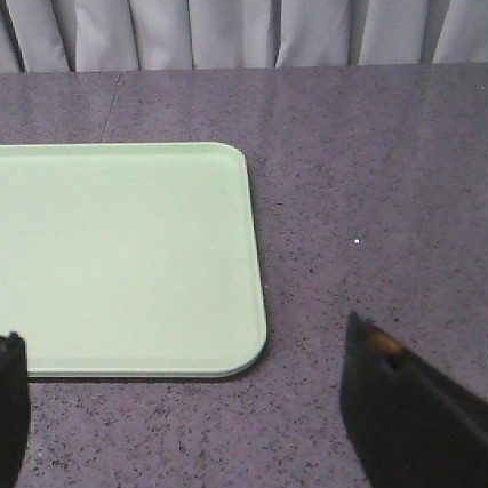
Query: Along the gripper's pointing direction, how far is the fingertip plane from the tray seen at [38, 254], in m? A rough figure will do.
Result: Roughly 0.30 meters.
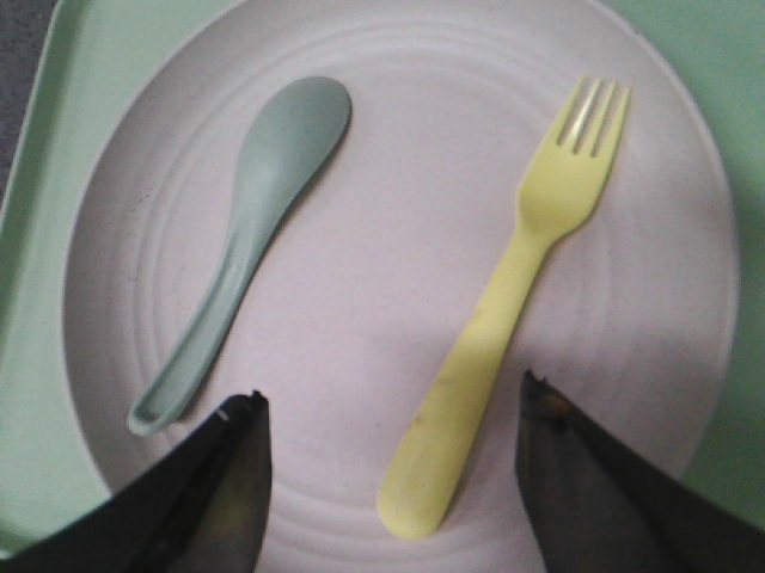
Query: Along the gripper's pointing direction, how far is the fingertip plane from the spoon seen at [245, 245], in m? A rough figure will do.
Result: Roughly 0.11 meters.
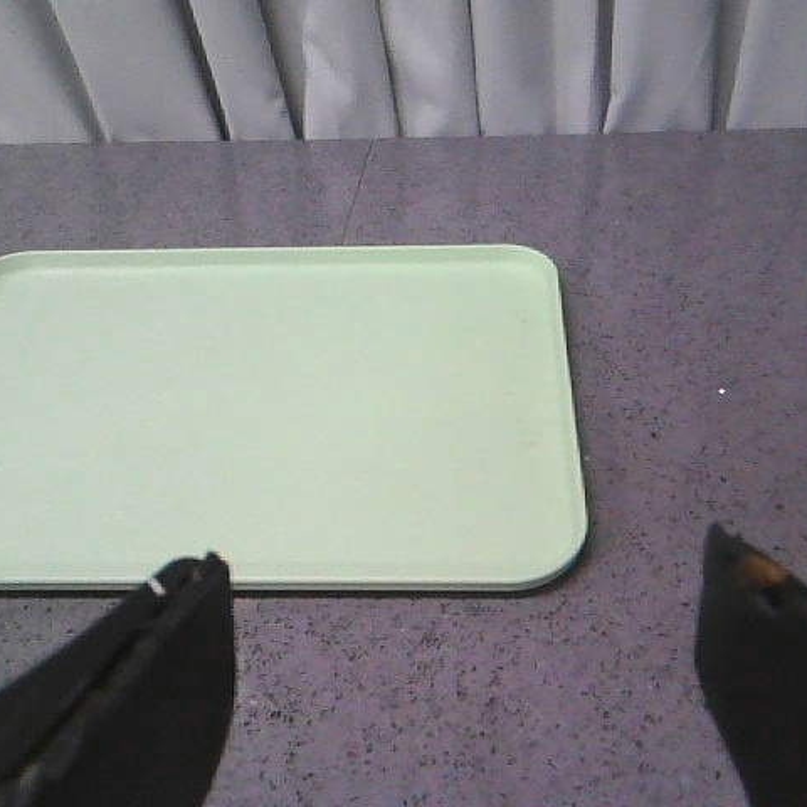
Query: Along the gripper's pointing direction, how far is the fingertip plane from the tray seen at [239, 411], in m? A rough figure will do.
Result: Roughly 0.30 meters.
